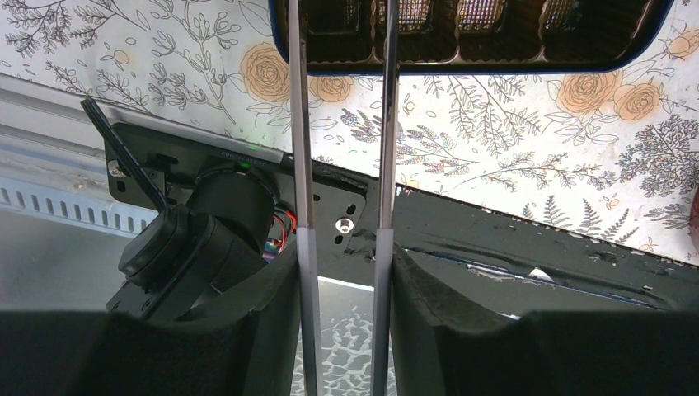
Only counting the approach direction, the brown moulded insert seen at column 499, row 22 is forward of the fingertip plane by 13.8 cm.
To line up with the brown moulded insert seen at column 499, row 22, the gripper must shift right.
